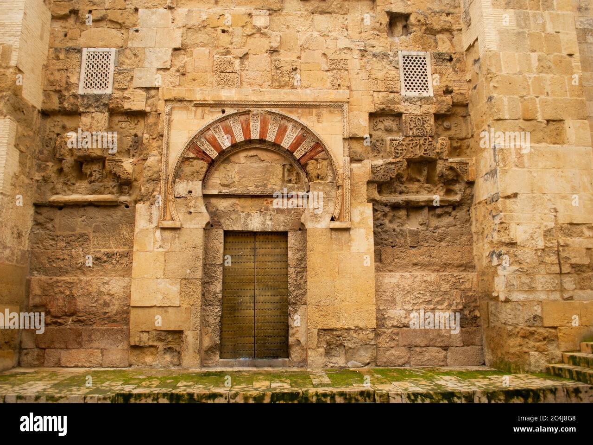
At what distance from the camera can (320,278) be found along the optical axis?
6.23m

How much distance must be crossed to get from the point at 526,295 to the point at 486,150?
6.72 ft

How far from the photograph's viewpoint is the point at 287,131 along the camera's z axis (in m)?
6.63

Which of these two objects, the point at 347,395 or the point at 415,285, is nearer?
the point at 347,395

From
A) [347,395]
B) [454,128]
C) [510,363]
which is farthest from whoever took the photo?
[454,128]

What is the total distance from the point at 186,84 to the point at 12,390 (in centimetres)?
448

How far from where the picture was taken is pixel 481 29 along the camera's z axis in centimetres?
653

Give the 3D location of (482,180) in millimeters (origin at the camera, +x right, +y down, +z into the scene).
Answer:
(2668, -607, 6476)

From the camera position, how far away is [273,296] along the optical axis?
254 inches

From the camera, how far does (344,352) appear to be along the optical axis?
6.13 m

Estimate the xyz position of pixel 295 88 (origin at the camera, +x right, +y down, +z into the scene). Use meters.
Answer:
(-0.02, -1.99, 6.75)

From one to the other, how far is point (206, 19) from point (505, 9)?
4.40 metres

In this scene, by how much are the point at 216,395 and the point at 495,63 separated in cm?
567

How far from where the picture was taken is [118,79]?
6754 mm

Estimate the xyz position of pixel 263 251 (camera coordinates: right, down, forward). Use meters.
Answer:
(-0.47, 0.42, 6.54)

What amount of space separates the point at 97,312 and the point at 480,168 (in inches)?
228

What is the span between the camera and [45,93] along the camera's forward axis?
6.75m

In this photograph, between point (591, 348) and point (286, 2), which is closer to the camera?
point (591, 348)

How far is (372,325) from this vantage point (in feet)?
20.3

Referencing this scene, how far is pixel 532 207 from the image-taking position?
19.7 ft

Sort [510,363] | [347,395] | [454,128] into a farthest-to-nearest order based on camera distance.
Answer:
[454,128]
[510,363]
[347,395]

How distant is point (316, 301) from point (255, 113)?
2.84 m
